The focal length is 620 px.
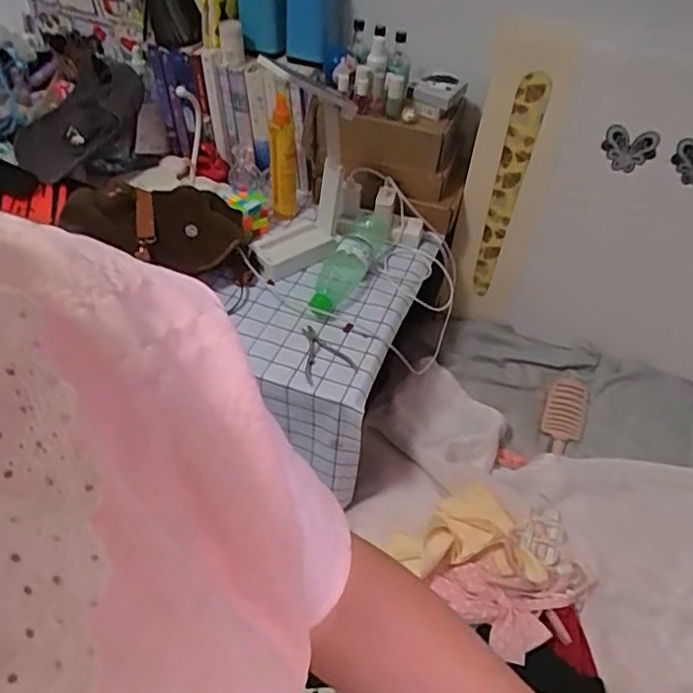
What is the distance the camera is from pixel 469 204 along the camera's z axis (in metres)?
1.117

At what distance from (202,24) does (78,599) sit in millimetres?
1044

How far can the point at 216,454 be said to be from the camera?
0.233 meters

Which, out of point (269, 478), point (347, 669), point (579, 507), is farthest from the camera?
point (579, 507)

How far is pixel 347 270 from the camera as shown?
988 mm

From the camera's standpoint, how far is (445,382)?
3.692 ft

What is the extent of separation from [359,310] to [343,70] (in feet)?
1.308

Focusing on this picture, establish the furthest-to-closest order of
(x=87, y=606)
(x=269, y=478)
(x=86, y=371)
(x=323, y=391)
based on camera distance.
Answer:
(x=323, y=391) → (x=269, y=478) → (x=86, y=371) → (x=87, y=606)

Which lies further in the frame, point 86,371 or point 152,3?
point 152,3

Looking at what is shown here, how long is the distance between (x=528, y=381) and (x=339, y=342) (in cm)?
43.7

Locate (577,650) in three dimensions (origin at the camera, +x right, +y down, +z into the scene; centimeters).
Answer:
(31.0, 40.8, 83.7)

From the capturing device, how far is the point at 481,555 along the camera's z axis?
36.35 inches

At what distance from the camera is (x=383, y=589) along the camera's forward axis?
380 millimetres

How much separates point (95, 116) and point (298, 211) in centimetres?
38.1

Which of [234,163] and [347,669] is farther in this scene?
[234,163]

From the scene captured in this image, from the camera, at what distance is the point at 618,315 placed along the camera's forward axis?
56.81 inches

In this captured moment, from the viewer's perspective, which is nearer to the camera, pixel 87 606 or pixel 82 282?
pixel 87 606

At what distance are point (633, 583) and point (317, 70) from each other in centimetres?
94.1

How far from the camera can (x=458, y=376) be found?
3.780 ft

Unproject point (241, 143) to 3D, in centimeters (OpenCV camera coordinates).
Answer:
(-18.7, -36.1, 110.9)

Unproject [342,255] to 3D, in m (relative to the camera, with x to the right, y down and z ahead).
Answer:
(-0.007, -0.145, 0.991)

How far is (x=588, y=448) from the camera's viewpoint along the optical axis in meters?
1.106

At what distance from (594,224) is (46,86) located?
110.2cm
